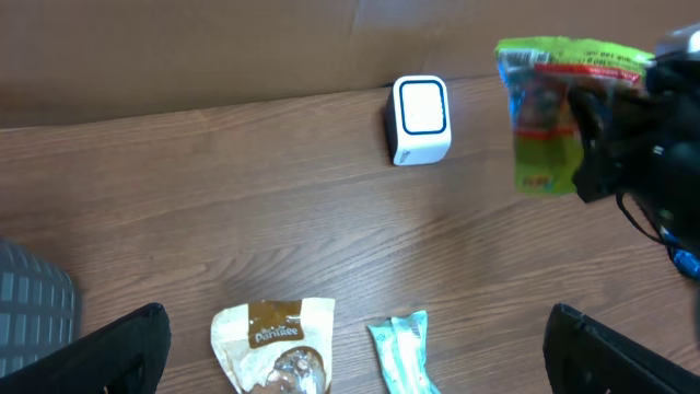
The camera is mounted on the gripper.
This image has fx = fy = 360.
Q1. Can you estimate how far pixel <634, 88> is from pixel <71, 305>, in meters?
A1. The distance is about 0.624 meters.

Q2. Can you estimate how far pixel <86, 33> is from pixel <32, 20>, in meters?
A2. The distance is about 0.048 meters.

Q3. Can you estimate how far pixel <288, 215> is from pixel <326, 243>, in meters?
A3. The distance is about 0.073 meters.

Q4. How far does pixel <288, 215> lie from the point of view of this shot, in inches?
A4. Roughly 21.3 inches from the viewpoint.

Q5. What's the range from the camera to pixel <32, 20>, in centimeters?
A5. Looks like 39.6 centimeters.

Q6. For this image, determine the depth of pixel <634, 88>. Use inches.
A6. About 10.9 inches from the camera.

